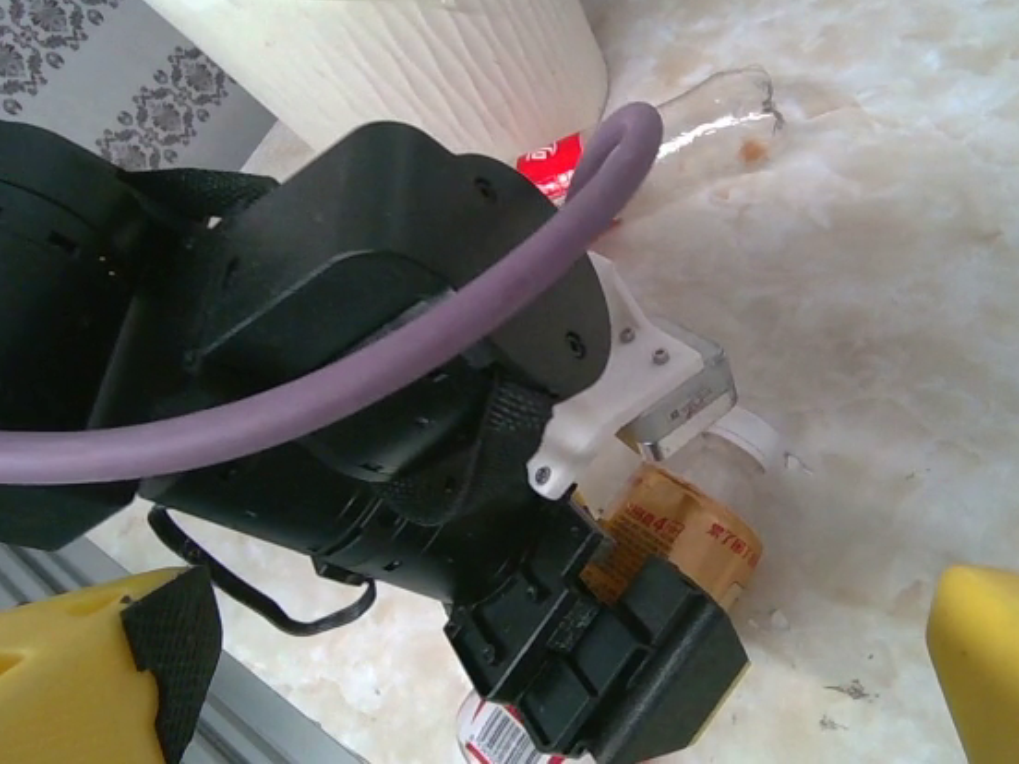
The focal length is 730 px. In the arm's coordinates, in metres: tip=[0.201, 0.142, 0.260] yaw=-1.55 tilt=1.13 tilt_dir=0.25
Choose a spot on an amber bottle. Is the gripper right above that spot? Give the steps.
Amber bottle: pixel (689, 534)
Spot straight below the gripper: below the picture
Gap right in the picture ≈ -0.038 m
Gap up in the picture ≈ 0.079 m
Picture right, in the arm's axes = (cos(yaw), sin(yaw)) = (cos(-1.55), sin(-1.55)) = (0.021, -1.000)
Picture up, in the arm's axes = (-sin(yaw), cos(yaw)) = (1.000, 0.021)
Move = gap right · picture right + gap up · picture up = -0.038 · (0.021, -1.000) + 0.079 · (1.000, 0.021) = (0.078, 0.040) m
Target = tip + move = (0.201, 0.142) + (0.078, 0.040) = (0.279, 0.182) m
Length of the move = √(0.078² + 0.040²) = 0.088 m
Lined up (within 0.02 m)? 0.088 ≥ 0.02, so no
